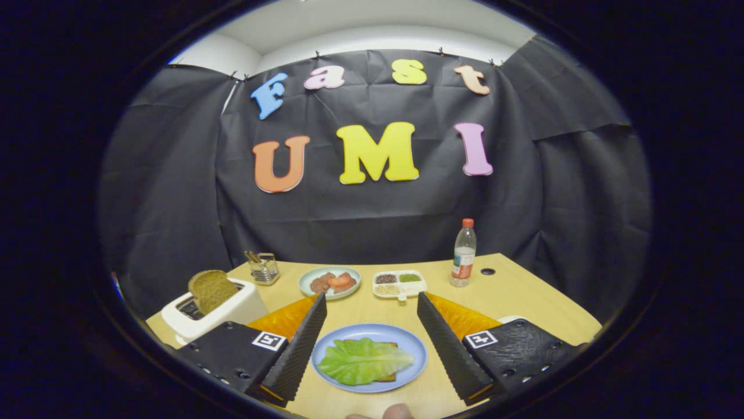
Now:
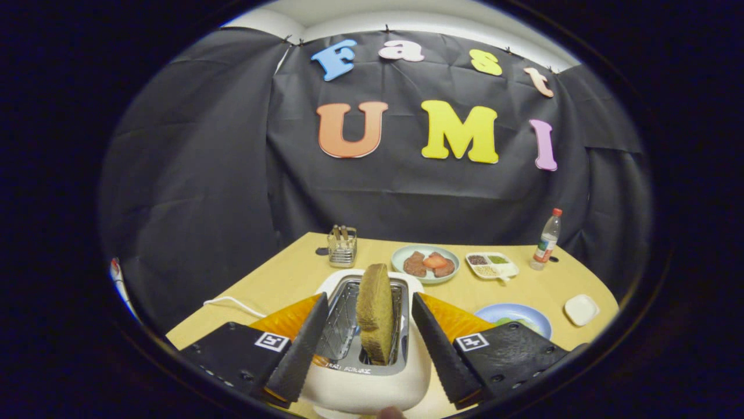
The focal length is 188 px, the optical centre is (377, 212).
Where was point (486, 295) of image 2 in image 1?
[376, 314]
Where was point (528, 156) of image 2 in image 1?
[454, 164]
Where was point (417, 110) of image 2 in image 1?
[334, 138]
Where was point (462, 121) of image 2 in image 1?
[377, 141]
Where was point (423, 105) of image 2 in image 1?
[338, 132]
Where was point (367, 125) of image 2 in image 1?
[291, 160]
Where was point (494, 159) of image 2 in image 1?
[414, 175]
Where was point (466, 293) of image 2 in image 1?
[356, 310]
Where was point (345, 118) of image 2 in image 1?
[274, 155]
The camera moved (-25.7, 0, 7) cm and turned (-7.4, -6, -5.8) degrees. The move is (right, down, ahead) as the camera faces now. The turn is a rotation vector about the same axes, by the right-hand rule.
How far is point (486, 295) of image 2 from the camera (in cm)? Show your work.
In image 1: (376, 314)
Lens distortion: too large to triangulate
Depth by eye ≈ 36.1 cm
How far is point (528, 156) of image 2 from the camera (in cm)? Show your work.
In image 1: (454, 164)
Lens distortion: too large to triangulate
Depth by eye ≈ 65.6 cm
